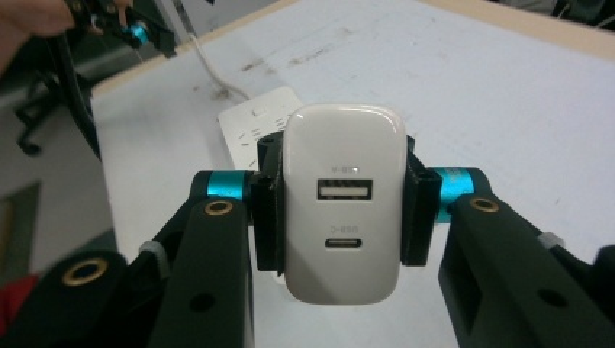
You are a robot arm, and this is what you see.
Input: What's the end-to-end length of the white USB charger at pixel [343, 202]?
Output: ~6.0 centimetres.
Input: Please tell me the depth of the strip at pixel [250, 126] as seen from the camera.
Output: ~31.7 centimetres.
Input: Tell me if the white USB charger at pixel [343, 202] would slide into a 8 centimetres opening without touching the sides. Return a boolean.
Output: True
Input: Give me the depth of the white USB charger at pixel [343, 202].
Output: ~9.2 centimetres.
